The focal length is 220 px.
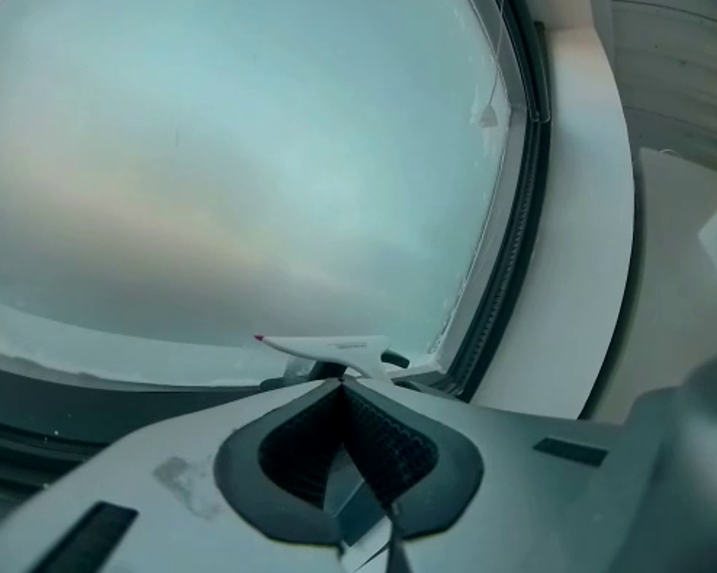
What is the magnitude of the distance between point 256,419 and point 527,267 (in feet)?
2.038

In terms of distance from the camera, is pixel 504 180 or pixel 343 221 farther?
pixel 504 180

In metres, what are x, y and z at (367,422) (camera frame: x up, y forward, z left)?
(-0.059, 0.088, -0.005)

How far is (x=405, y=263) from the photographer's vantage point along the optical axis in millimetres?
287

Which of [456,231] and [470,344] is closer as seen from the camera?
[456,231]

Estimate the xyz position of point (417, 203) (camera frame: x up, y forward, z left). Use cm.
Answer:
(10.3, 26.3, -7.5)

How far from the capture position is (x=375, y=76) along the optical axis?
6.15 inches

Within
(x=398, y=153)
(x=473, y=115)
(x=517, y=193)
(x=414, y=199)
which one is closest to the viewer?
(x=398, y=153)

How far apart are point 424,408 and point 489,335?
47.9 cm

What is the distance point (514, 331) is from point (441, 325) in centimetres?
19.4

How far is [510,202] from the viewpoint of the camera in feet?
1.502

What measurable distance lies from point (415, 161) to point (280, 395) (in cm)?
26.6

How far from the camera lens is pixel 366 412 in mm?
89

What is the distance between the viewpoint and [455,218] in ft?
1.167

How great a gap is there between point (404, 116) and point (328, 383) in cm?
25.8

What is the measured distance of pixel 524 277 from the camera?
48.1 centimetres

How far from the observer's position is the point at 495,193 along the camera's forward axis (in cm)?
48.1

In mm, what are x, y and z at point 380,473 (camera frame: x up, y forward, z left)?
(-80, 79, -11)

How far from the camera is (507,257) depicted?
45.3 centimetres

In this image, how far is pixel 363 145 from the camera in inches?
7.04

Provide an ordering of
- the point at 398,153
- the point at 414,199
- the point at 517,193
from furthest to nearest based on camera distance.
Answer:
the point at 517,193
the point at 414,199
the point at 398,153

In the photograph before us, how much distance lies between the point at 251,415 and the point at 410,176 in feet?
0.859

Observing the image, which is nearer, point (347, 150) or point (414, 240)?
point (347, 150)
